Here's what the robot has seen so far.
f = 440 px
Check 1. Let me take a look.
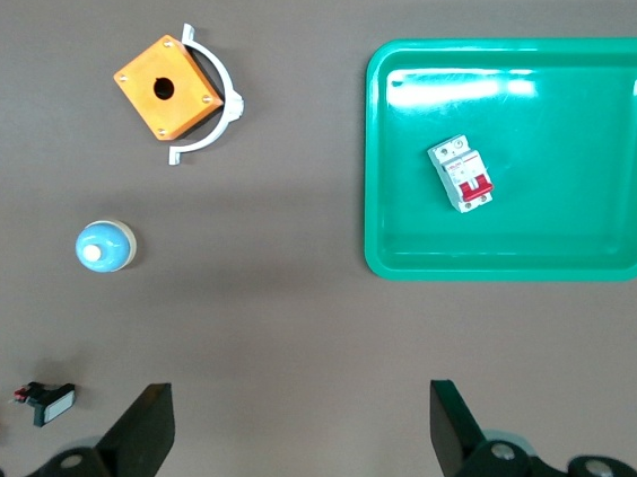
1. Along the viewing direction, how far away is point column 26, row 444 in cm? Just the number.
61.7
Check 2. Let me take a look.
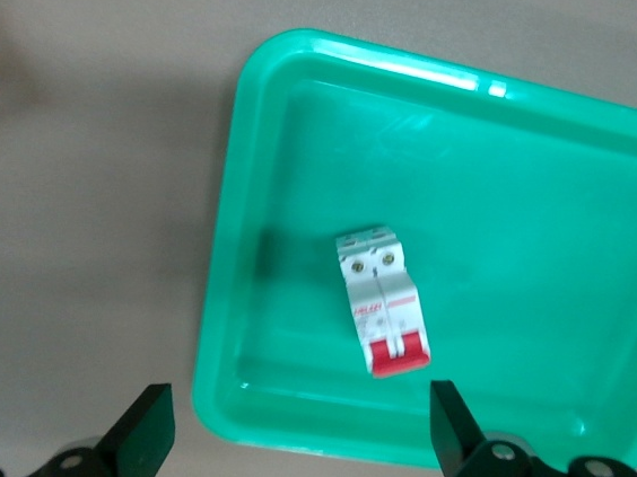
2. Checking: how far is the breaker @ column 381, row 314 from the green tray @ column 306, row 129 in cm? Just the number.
11.6
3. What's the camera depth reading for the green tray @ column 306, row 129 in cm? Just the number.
25.9
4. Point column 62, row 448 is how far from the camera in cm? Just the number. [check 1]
61.5
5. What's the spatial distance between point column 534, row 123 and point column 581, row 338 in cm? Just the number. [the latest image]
16.8
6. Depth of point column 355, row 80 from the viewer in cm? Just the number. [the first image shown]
48.2
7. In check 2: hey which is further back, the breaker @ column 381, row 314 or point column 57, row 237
point column 57, row 237
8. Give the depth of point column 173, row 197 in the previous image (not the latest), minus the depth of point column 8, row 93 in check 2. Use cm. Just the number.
27.5
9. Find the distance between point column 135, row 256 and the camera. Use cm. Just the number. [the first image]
54.3
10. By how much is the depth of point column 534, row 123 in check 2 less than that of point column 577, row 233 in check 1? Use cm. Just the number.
25.7
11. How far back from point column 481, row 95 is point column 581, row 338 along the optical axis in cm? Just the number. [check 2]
8.0
